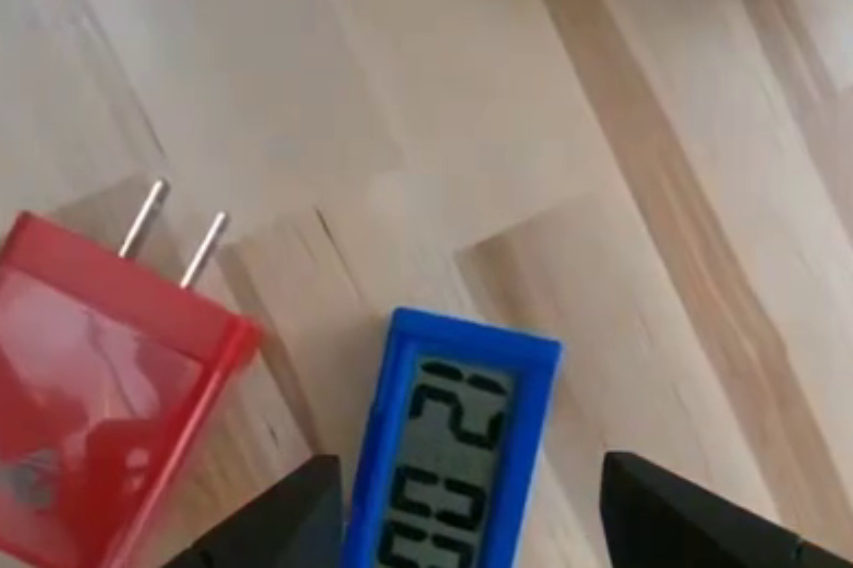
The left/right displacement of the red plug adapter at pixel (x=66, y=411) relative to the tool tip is 6.8 cm left.
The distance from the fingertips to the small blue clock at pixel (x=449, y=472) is 2.5 cm.
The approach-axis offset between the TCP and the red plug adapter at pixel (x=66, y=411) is 0.9 cm.
